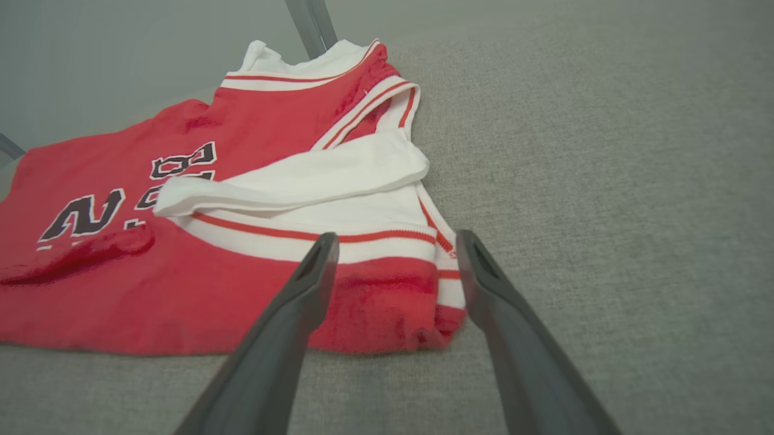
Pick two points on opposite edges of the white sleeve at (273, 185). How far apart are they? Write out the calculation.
True span ≈ 13.3 cm
Edges: (153, 211), (422, 153)
Span in pixels = √((422 - 153)² + (211 - 153)²) = 275 px
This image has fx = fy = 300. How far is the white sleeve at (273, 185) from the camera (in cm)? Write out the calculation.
Distance = focal length × true span / span in pixels = 300 × 13.3 / 275 = 14.5 cm
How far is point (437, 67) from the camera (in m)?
0.239
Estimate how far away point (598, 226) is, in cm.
12.3
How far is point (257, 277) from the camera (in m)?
0.136
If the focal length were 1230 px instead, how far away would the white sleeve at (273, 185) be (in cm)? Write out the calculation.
Distance = focal length × true span / span in pixels = 1230 × 13.3 / 275 = 59.5 cm
